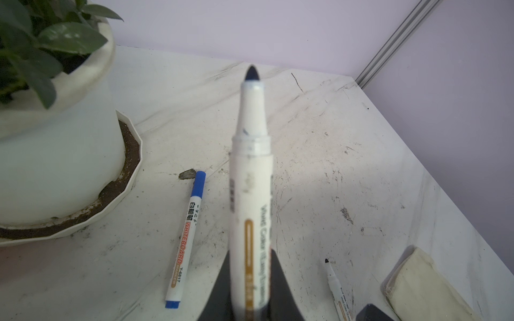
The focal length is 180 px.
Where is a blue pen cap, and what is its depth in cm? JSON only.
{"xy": [197, 192], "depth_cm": 22.6}
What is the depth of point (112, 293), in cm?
16.5
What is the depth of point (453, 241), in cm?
35.7
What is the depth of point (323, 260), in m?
0.248
